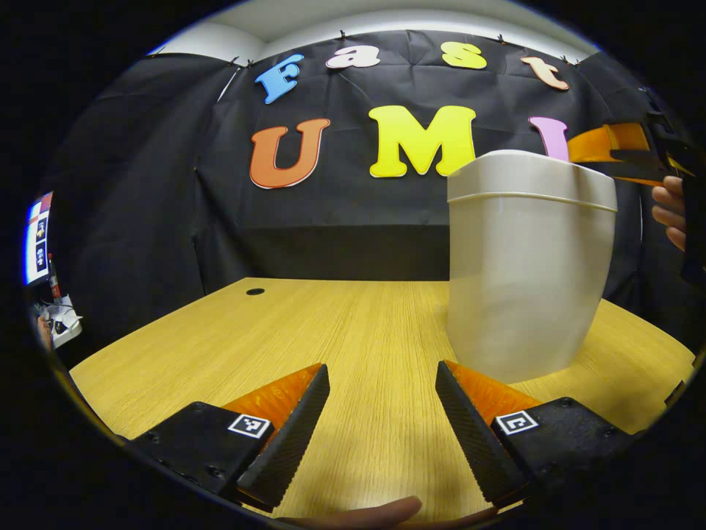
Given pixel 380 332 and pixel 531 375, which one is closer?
pixel 531 375

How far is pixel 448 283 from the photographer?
629 mm

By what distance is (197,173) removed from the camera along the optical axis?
0.70 meters

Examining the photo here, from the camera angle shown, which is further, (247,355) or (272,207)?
(272,207)

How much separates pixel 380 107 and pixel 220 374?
837 millimetres

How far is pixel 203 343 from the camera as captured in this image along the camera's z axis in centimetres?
32.4

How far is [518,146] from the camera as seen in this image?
516 millimetres

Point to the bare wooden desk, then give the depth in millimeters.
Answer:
[328,331], 385 millimeters

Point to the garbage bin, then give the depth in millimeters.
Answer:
(526, 264), 167 millimeters

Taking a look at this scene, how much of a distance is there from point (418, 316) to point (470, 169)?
1.051 ft

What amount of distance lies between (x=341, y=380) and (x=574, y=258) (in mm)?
300

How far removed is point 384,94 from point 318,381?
846mm

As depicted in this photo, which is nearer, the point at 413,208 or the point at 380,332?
the point at 380,332

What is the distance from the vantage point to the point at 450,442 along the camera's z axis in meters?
0.14

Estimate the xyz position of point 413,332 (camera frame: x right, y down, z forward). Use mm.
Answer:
(99, 127, 366)

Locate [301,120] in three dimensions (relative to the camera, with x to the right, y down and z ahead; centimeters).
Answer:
(-19.8, -56.7, 66.2)

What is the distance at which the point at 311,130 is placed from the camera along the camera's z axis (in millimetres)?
660

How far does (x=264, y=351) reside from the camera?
317mm

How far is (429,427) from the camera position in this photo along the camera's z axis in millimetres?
163
